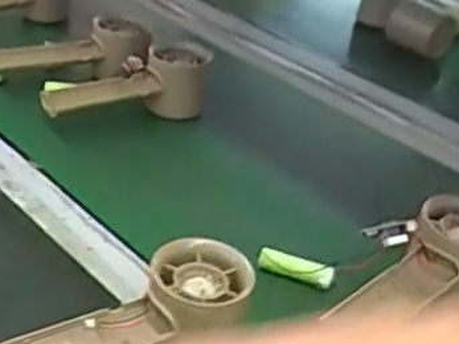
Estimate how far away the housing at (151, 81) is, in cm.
65.9
